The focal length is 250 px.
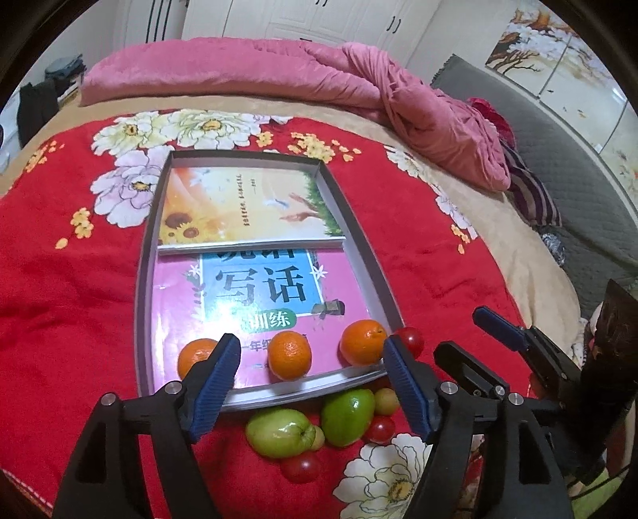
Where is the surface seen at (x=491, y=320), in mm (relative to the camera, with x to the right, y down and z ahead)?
(150, 40, 166)

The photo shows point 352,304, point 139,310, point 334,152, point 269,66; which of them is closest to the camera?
point 139,310

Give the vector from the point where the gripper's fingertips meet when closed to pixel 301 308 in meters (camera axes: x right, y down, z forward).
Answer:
(-0.012, -0.003, 0.097)

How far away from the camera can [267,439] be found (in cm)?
13.5

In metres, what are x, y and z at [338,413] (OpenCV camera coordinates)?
(0.018, 0.106, 0.166)

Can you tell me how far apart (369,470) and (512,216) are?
95.3cm

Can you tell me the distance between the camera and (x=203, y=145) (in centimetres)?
31.3

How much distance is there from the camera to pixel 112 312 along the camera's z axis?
0.162m

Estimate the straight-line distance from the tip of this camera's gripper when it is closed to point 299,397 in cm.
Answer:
5.6

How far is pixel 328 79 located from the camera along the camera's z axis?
54.3 cm

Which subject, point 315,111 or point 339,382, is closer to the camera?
point 339,382

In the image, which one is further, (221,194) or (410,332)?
(221,194)

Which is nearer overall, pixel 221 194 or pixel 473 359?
pixel 473 359

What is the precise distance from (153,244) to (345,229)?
21.5cm

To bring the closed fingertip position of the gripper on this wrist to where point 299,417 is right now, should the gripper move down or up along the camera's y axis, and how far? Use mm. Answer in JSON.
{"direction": "down", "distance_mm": 64}

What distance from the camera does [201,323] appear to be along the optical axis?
18.8 cm

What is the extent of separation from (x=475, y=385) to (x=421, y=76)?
2.565 m

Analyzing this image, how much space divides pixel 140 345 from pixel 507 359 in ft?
1.478

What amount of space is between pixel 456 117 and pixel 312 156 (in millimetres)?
480

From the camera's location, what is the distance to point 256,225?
0.829 ft

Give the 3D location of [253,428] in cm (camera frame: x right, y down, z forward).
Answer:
(-4.2, 10.7, 14.2)

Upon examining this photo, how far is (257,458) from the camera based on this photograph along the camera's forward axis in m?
0.146

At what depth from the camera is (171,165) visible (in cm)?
26.0

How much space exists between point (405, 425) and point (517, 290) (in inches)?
16.13

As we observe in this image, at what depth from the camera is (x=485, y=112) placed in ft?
3.399

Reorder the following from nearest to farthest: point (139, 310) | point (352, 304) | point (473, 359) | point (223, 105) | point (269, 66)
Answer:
point (473, 359) < point (139, 310) < point (352, 304) < point (223, 105) < point (269, 66)

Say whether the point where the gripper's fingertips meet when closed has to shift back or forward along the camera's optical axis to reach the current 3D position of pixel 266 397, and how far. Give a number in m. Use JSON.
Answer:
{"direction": "forward", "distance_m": 0.040}
